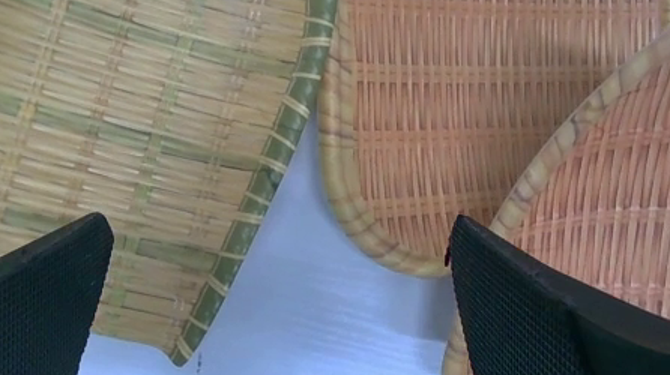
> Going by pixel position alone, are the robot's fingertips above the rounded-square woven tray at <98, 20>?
no
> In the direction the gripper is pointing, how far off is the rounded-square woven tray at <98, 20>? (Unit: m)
0.117
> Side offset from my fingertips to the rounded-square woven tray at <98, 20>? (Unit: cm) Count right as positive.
-7.9
